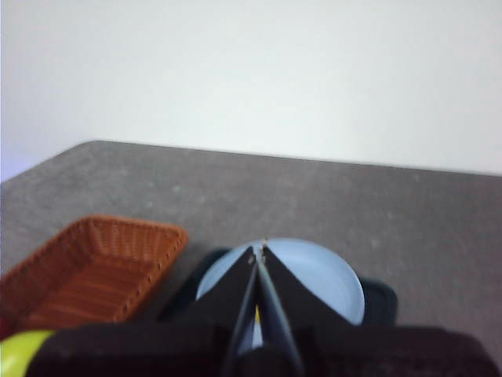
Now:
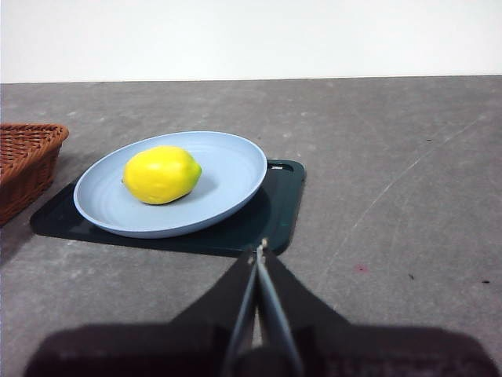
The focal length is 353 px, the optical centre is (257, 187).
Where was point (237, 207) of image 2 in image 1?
hidden
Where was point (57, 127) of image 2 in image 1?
[179, 233]
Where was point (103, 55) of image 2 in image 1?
[202, 128]
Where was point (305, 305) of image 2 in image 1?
on the gripper
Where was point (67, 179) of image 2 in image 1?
[181, 273]
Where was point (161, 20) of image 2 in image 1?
[257, 105]
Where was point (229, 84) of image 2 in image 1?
[314, 165]
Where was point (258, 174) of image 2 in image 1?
[356, 307]
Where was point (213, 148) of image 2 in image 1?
[309, 259]
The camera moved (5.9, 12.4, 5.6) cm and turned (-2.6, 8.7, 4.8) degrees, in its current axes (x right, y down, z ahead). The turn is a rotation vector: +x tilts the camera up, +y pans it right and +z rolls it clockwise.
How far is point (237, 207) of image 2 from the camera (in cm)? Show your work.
In image 1: hidden, so can't triangulate
Depth by eye ~ 32.3 cm
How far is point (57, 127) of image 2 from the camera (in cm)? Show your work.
In image 1: (179, 233)
Lens distortion: small
Corrected for the turn = (179, 233) rotated by (2.6, -8.7, -4.8) degrees = (125, 227)
Parallax in y = 227 - 127 = 100 px
Pixels from centre = 227 - 187 = 40 px
Depth = (focal length * move down - pixels from centre * move ahead) / parallax = (353 * 12.4 - 40 * 5.6) / 100 = (4377.2 - 224) / 100 = 4153.2 / 100 = 41.5 cm
